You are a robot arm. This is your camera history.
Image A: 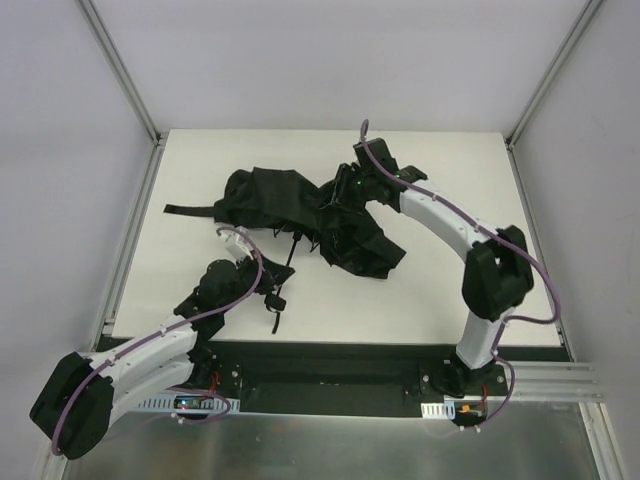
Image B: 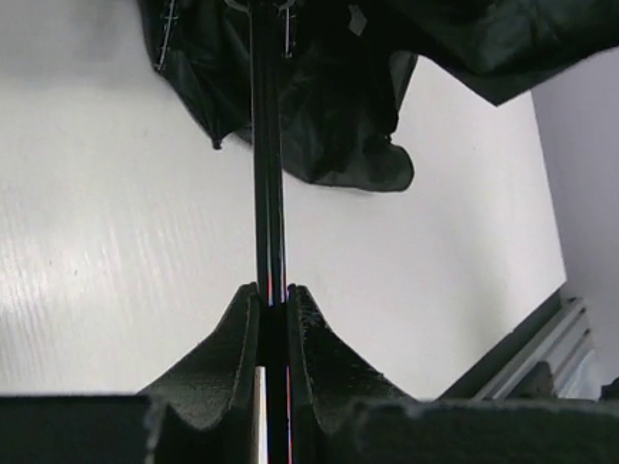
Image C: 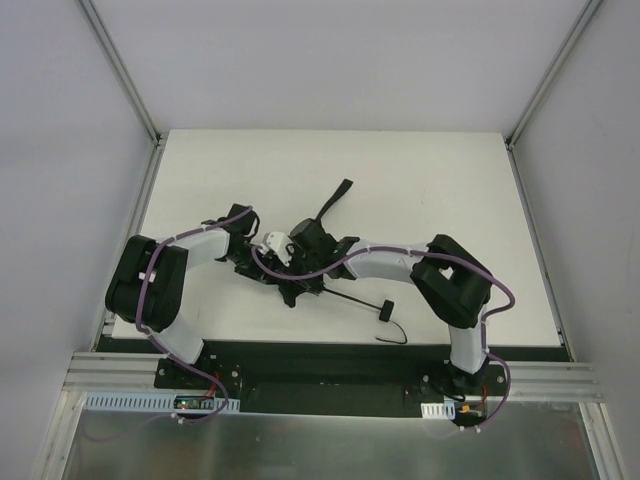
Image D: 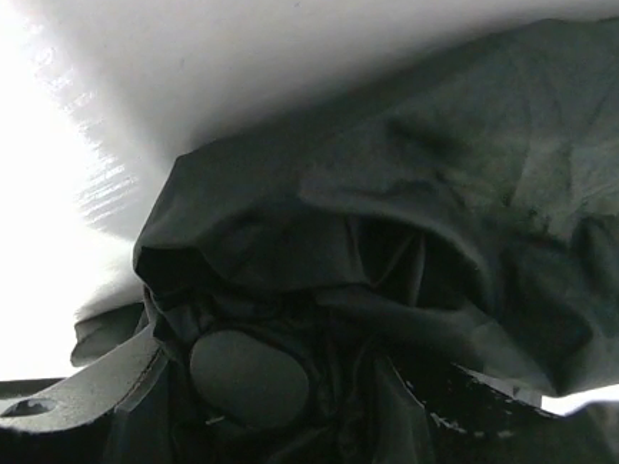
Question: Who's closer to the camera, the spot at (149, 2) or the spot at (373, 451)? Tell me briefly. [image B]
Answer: The spot at (373, 451) is in front.

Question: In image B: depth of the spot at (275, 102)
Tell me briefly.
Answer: The depth is 138mm.

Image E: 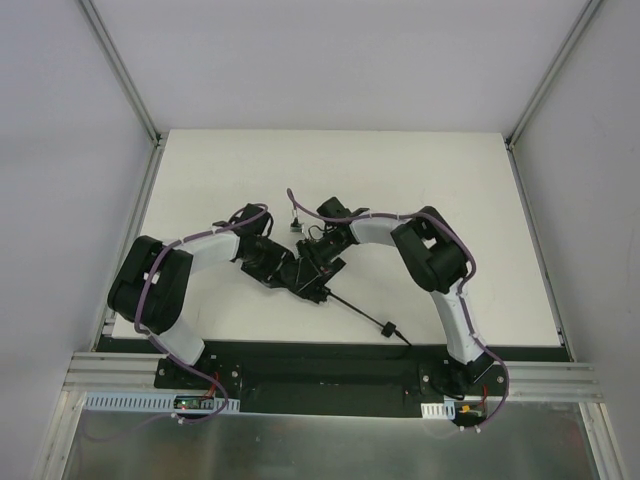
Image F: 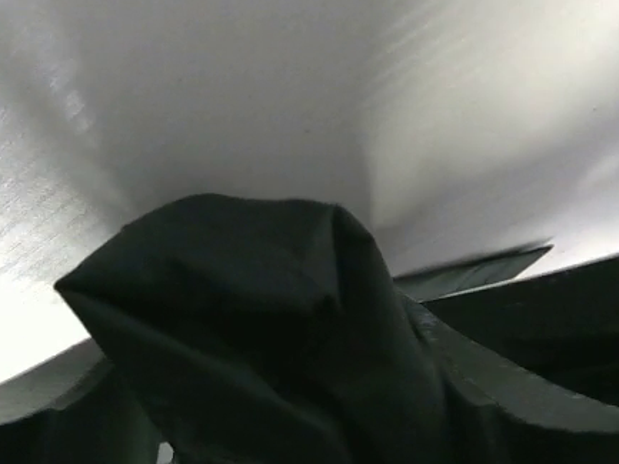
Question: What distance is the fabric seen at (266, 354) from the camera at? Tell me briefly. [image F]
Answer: I'd estimate 86mm.

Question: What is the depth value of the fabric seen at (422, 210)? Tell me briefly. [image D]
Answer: That's 100mm.

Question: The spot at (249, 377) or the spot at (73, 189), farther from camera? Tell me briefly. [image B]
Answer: The more distant is the spot at (73, 189).

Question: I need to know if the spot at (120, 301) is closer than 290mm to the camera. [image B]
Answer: Yes.

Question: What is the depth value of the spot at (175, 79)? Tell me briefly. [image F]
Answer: Its depth is about 80mm.

